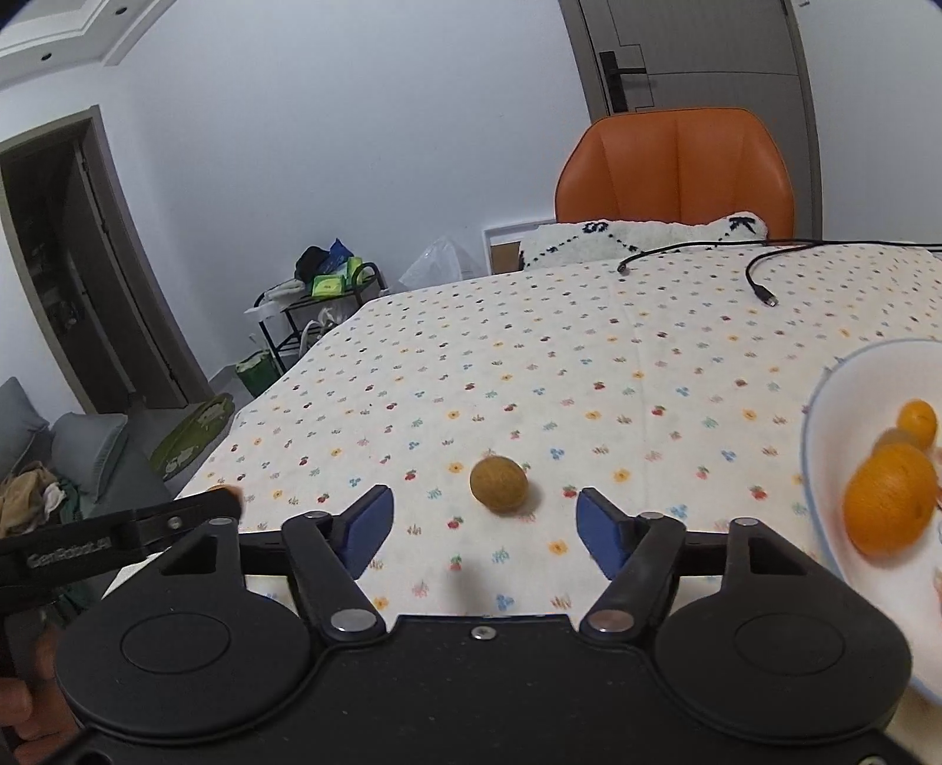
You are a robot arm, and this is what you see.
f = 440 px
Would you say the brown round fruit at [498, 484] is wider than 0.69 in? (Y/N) Y
